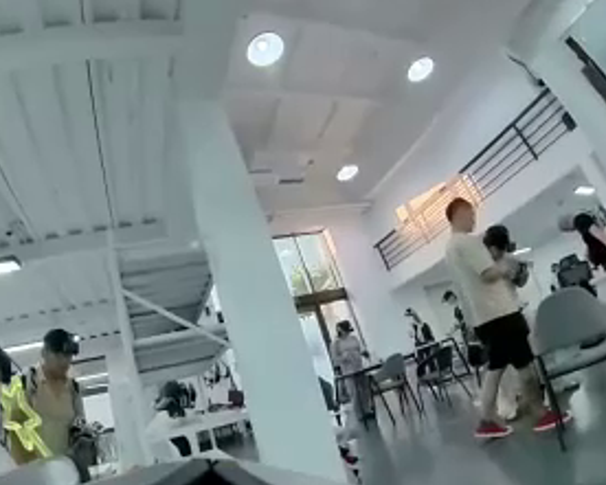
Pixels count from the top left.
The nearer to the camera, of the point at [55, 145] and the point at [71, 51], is the point at [71, 51].
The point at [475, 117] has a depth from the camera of 20 ft.
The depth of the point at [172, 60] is 6 ft.
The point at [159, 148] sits 7 ft from the camera.
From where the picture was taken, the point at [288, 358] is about 4 ft away.
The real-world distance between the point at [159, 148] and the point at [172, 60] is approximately 2 ft.
